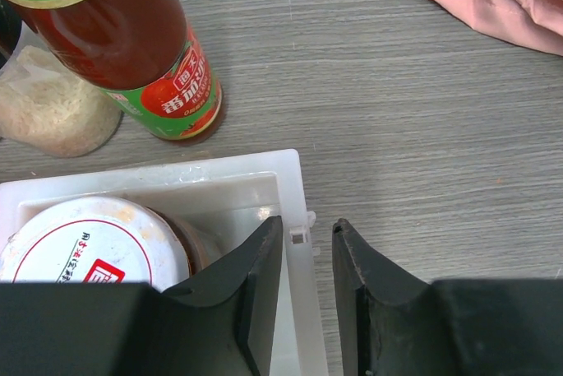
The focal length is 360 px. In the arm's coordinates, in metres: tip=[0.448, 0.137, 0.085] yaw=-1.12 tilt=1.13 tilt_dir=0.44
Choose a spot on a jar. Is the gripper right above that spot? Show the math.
Jar: pixel (34, 104)
Going straight down, the gripper lands at: (304, 225)
Offset right in the picture ≈ -0.127 m
Offset up in the picture ≈ 0.058 m
Picture right, in the arm's axes = (cos(yaw), sin(yaw)) = (cos(-1.12), sin(-1.12)) = (0.436, -0.900)
Picture up, in the arm's axes = (-sin(yaw), cos(yaw)) = (0.900, 0.436)
Move = offset right · picture right + offset up · picture up = -0.127 · (0.436, -0.900) + 0.058 · (0.900, 0.436) = (-0.003, 0.140) m
New position = tip + move = (0.448, 0.137) + (-0.003, 0.140) = (0.445, 0.277) m
Length of the move = √((-0.003)² + 0.140²) = 0.140 m
Lined up (within 0.02 m)? 0.140 ≥ 0.02, so no
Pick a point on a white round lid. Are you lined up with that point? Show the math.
White round lid: pixel (97, 239)
Going straight down, the gripper lands at: (304, 225)
Offset right in the picture ≈ -0.067 m
Offset up in the picture ≈ -0.008 m
Picture right, in the arm's axes = (cos(yaw), sin(yaw)) = (cos(-1.12), sin(-1.12)) = (0.436, -0.900)
Picture up, in the arm's axes = (-sin(yaw), cos(yaw)) = (0.900, 0.436)
Move = offset right · picture right + offset up · picture up = -0.067 · (0.436, -0.900) + (-0.008) · (0.900, 0.436) = (-0.036, 0.057) m
New position = tip + move = (0.448, 0.137) + (-0.036, 0.057) = (0.412, 0.194) m
Length of the move = √((-0.036)² + 0.057²) = 0.067 m
Lined up (within 0.02 m)? 0.067 ≥ 0.02, so no
